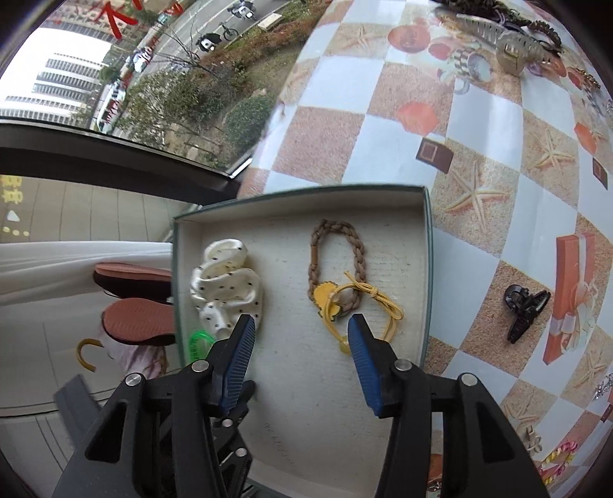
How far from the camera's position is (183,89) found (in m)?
2.330

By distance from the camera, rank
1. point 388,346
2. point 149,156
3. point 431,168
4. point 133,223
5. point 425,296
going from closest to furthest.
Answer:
point 388,346
point 425,296
point 431,168
point 149,156
point 133,223

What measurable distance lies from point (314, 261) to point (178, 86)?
375.2 centimetres

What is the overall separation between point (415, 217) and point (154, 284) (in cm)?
57.8

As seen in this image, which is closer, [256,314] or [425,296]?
[425,296]

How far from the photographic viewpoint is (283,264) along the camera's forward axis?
18.0 cm

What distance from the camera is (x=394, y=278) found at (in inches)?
5.65

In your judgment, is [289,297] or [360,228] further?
[289,297]

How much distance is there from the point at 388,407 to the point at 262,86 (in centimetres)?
196.0

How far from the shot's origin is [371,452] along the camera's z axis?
0.145 m

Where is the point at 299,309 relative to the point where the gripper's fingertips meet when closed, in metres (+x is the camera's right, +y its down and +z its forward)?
(-0.002, -0.001, 0.045)

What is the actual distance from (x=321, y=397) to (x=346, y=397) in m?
0.021

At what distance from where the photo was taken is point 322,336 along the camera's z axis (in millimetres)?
166

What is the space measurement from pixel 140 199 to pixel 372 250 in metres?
3.536

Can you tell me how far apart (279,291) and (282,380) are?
3.04 inches

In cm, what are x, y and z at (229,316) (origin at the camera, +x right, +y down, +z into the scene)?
(-5.3, 4.1, 16.9)

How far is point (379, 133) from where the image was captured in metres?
0.147

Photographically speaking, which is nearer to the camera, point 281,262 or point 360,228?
point 360,228

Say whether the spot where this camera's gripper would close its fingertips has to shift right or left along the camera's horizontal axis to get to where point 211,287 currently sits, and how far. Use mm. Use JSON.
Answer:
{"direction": "left", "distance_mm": 59}

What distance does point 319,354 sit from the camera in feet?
0.546

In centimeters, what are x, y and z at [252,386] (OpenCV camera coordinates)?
(-4.3, 11.3, 18.9)

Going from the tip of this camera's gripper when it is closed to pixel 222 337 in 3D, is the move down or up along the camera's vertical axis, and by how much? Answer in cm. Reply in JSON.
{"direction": "down", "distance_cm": 2.3}

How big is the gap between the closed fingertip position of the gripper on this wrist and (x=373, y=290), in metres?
0.048

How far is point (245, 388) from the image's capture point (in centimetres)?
18.0

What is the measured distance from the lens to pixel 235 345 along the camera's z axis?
9.1cm

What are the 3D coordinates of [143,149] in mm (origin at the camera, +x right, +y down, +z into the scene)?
(-385, -277, 437)

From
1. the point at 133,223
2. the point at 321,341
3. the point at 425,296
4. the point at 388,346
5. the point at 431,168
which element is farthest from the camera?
the point at 133,223
